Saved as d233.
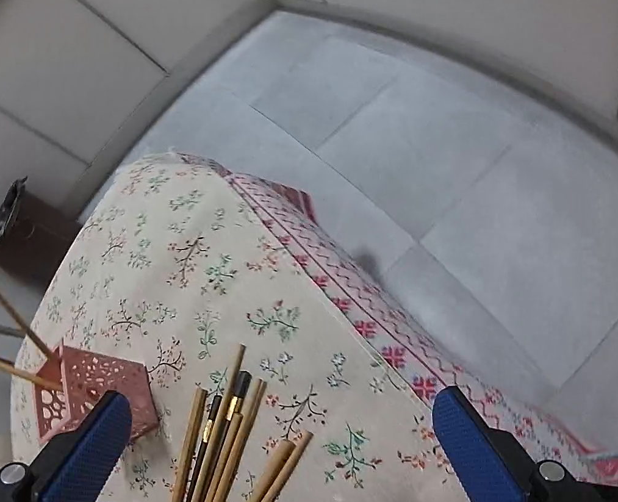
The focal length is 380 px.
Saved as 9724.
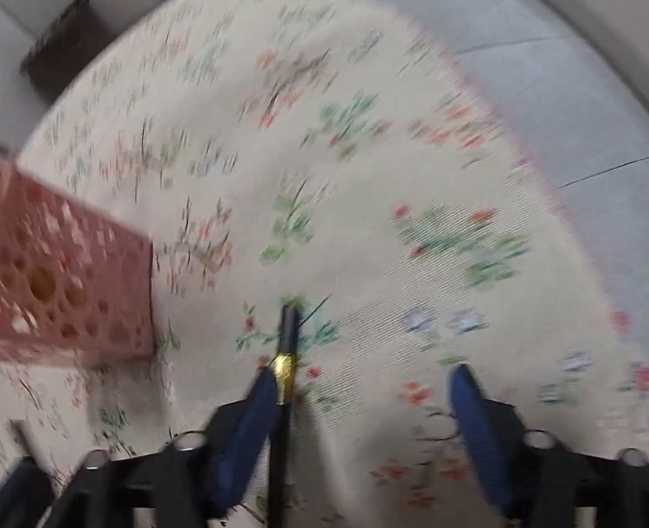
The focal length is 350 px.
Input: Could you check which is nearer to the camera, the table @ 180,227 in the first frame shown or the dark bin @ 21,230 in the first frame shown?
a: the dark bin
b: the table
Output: b
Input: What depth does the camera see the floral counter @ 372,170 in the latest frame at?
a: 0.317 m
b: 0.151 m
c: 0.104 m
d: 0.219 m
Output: b
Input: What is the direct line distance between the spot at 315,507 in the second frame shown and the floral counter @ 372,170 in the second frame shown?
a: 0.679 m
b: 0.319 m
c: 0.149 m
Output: c
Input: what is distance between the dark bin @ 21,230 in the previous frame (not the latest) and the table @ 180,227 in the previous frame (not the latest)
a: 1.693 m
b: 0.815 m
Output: b
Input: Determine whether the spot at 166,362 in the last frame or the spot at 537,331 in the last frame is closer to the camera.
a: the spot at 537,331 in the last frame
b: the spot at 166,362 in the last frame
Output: a
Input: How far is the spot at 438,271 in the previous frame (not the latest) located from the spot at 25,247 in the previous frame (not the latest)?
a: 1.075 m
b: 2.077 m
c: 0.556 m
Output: a
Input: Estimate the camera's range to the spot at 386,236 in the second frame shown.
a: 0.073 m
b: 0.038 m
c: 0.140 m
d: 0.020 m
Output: c
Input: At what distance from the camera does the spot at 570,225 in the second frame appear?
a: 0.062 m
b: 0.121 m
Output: b
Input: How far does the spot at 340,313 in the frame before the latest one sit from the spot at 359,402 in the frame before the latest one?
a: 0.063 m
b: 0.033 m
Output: a
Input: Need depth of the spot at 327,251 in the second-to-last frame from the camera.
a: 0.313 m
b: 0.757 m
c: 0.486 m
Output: a
